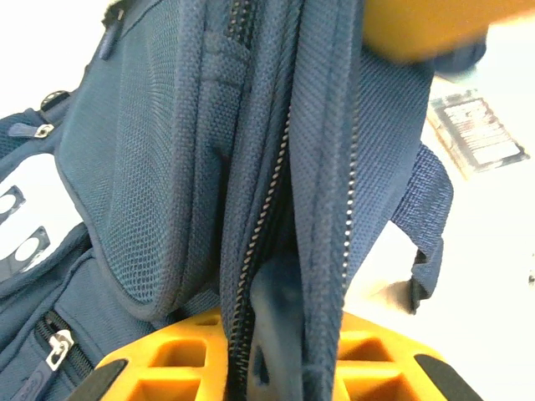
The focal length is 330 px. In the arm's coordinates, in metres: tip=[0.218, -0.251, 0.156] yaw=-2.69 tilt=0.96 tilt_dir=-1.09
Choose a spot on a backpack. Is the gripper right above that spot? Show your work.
Backpack: at (232, 138)
Where the gripper would land: (271, 321)
Gap right in the picture ≈ -0.005 m
Gap up in the picture ≈ 0.030 m
Picture right, in the arm's axes = (cos(yaw), sin(yaw)) = (cos(-2.69), sin(-2.69)) = (-0.900, -0.436)
Picture up, in the arm's axes = (-sin(yaw), cos(yaw)) = (0.436, -0.900)
Move = gap right × picture right + gap up × picture up = -0.005 × (-0.900, -0.436) + 0.030 × (0.436, -0.900) = (0.018, -0.025) m
Target = tip + move = (0.218, -0.251) + (0.018, -0.025) = (0.236, -0.276) m
Distance to move = √(0.018² + (-0.025)²) = 0.031 m
Lined up (within 0.02 m)? 0.031 ≥ 0.02, so no
